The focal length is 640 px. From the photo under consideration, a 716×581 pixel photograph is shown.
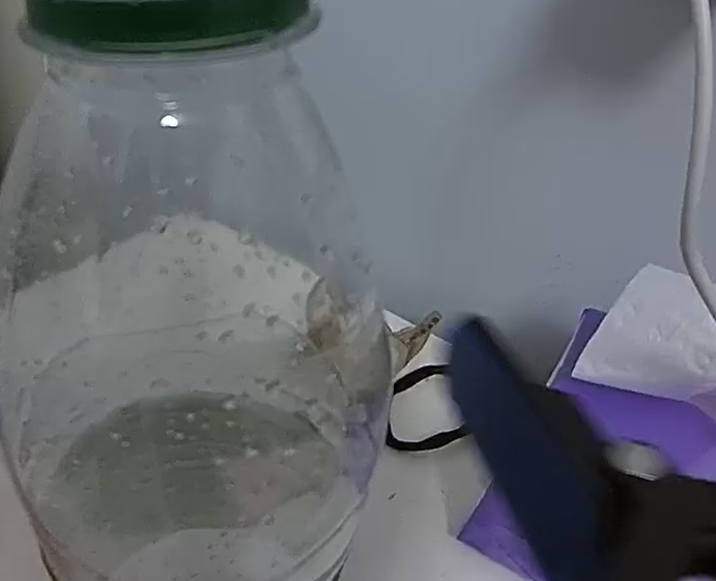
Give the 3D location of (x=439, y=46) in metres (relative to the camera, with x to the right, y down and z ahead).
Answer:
(0.049, -0.130, 0.328)

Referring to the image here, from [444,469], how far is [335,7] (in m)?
0.259

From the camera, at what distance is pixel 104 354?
3.04 inches

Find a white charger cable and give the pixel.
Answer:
(699, 102)

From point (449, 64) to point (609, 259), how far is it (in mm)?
139

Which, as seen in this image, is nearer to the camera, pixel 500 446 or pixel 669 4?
pixel 500 446

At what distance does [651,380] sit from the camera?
0.229 m

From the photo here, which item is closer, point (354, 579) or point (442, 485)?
point (354, 579)

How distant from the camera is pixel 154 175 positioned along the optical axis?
0.227 ft

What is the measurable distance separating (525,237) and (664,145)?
99 mm

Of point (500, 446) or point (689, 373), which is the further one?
point (689, 373)

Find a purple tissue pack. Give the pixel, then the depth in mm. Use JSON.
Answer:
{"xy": [669, 426], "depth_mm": 227}

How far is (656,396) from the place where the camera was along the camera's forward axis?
0.232m

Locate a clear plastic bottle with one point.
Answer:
[187, 309]

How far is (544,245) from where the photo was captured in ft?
1.163

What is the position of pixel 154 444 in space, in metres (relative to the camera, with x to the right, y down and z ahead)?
(-0.027, 0.022, 0.083)

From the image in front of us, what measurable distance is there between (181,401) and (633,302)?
0.670ft

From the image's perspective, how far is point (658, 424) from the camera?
229mm

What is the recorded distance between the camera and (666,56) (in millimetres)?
266

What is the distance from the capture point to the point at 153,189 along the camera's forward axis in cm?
7.0
